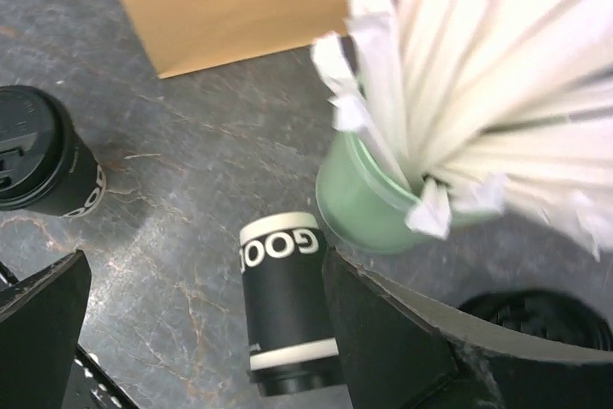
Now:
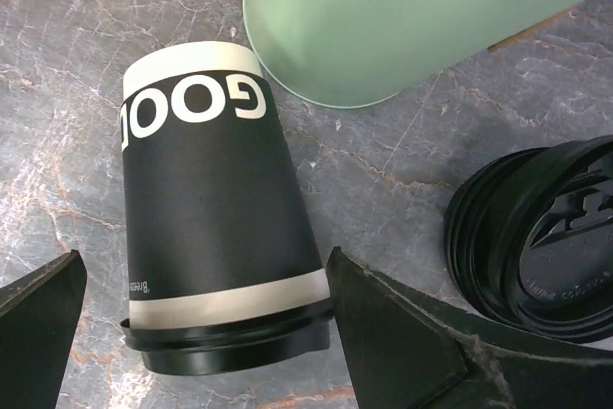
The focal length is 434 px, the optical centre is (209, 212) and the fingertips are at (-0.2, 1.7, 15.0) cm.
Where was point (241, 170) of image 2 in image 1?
[305, 284]
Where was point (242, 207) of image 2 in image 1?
[304, 303]
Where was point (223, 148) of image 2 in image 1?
[294, 270]
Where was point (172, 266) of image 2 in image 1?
[271, 334]
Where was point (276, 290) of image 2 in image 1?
[327, 344]
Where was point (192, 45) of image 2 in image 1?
[276, 216]
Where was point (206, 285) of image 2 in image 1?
[290, 341]
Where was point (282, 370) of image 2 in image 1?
out of view
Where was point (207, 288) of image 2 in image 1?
[290, 343]
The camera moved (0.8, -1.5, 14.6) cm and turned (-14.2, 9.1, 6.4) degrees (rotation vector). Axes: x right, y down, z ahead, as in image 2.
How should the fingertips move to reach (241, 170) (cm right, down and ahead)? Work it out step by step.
In image 1: (305, 284)
Lens distortion: small
Without the rotation = (305, 284) rotated by (14.2, -9.1, -6.4) degrees = (235, 168)
Parallax in x = 235 − 241 = -6 px, too small to triangulate
Estimated depth ≈ 15.3 cm
Right of the camera = (x − centre x) × depth / focal length = (241 − 209) × 15.3 / 434 = 1.1 cm
Down from the camera = (y − centre y) × depth / focal length = (170 − 212) × 15.3 / 434 = -1.5 cm
Offset = (right, down, depth) − fingertips = (1.1, -1.5, 15.3) − (-0.2, 1.7, 15.0) = (1.3, -3.2, 0.3) cm
Would the fingertips close on that exact spot? no
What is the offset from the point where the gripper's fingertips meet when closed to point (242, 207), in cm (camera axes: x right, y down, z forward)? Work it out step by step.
In image 1: (304, 303)
Lens distortion: small, but the parallax is too slight for a reliable depth
Estimated depth ≈ 14.9 cm
Right of the camera = (x − centre x) × depth / focal length = (242 − 209) × 14.9 / 434 = 1.1 cm
Down from the camera = (y − centre y) × depth / focal length = (207 − 212) × 14.9 / 434 = -0.2 cm
Offset = (right, down, depth) − fingertips = (1.1, -0.2, 14.9) − (-0.2, 1.7, 15.0) = (1.3, -1.9, -0.1) cm
Would the fingertips close on that exact spot? maybe
